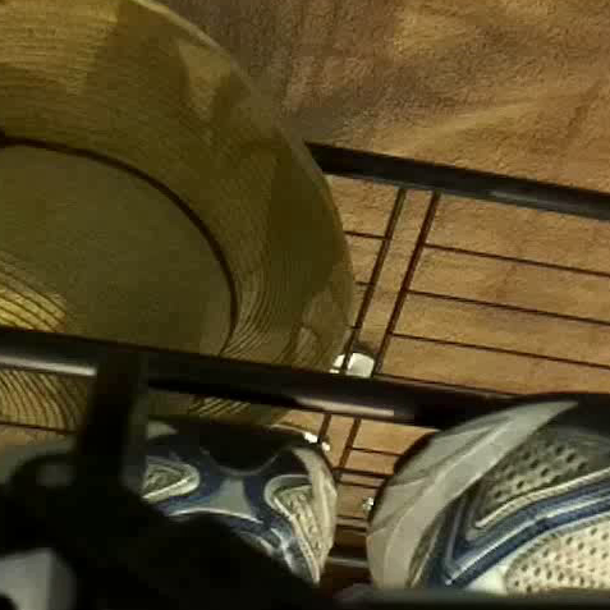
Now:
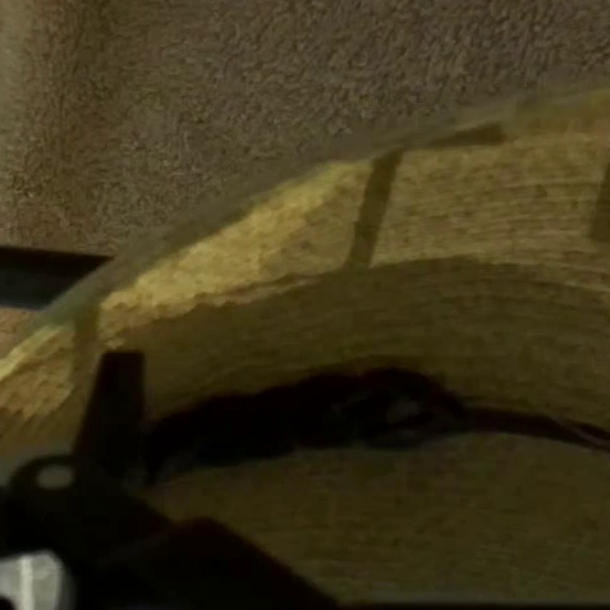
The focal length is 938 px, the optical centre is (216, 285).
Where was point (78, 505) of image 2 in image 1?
on the gripper
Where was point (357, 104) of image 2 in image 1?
hidden
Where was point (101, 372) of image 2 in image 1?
on the gripper
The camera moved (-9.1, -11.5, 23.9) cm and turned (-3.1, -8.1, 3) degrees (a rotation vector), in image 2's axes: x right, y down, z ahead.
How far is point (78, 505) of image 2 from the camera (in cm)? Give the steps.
Match in image 1: it moves with the camera, so can't triangulate
Depth ≈ 10.8 cm
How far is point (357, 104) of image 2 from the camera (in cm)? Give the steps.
Match in image 1: hidden, so can't triangulate
Depth ≈ 33.2 cm
